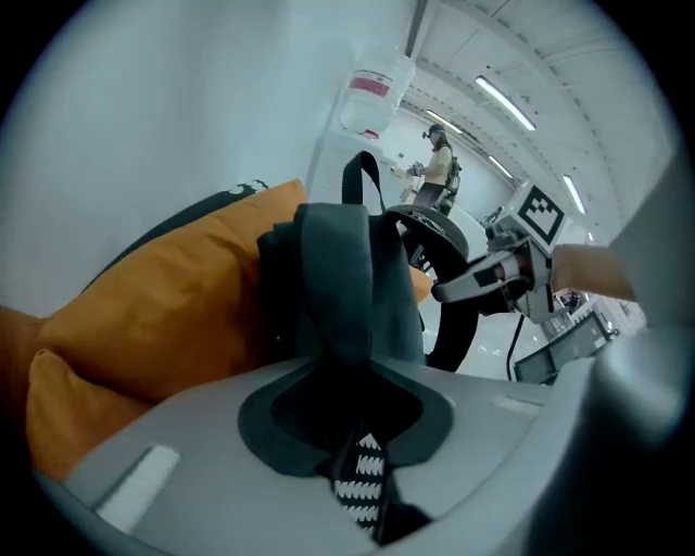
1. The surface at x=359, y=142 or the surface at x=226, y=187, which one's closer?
surface at x=226, y=187
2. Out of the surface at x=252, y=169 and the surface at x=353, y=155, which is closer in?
surface at x=252, y=169
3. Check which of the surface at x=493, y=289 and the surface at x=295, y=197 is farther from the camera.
surface at x=295, y=197
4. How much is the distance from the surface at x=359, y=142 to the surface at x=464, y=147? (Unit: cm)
615.7
